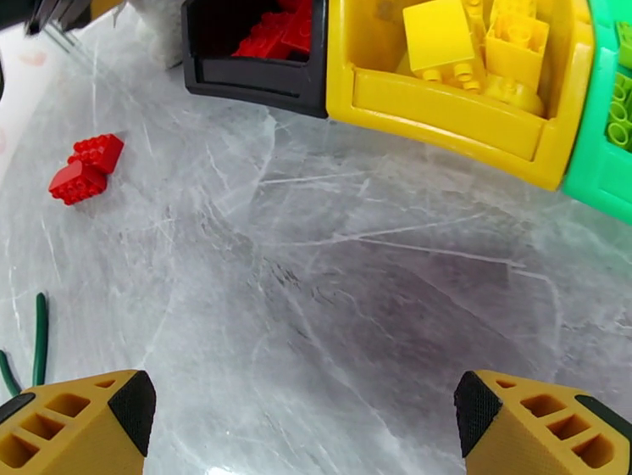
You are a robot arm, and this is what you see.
fingertips nearer the yellow container at (496,133) or the black container at (228,4) ... The yellow container.
